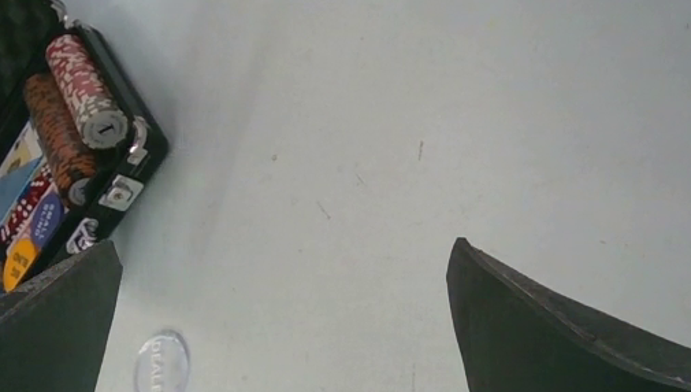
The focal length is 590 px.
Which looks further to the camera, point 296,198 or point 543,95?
point 296,198

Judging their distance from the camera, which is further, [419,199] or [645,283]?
[419,199]

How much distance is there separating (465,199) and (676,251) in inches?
3.60

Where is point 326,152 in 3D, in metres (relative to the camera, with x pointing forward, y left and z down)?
(0.357, 0.013, -0.026)

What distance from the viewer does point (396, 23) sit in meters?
0.353

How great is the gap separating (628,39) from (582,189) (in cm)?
7.1

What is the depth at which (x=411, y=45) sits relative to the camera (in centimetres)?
34.2

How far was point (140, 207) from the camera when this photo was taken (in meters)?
0.450

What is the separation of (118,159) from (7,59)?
22.6 centimetres

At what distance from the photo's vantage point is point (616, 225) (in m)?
0.256

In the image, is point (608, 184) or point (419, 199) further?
point (419, 199)

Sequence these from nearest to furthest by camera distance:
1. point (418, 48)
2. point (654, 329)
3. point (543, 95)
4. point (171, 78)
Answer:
point (654, 329) → point (543, 95) → point (418, 48) → point (171, 78)

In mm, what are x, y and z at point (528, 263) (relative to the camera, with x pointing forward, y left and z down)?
(271, -80, 30)

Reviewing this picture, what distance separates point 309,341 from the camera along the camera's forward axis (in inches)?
12.84

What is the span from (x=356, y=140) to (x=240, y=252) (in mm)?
105

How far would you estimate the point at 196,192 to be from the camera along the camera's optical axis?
1.362 feet

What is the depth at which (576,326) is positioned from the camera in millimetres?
96

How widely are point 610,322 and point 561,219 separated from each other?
0.581ft

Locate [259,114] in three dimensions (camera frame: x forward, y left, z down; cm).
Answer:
(40.1, 6.0, -5.6)

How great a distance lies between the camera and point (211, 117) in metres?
0.429

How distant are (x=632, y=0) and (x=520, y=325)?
0.225m

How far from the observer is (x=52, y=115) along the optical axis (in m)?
0.487

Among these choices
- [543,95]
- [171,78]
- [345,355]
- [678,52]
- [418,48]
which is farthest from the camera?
[171,78]
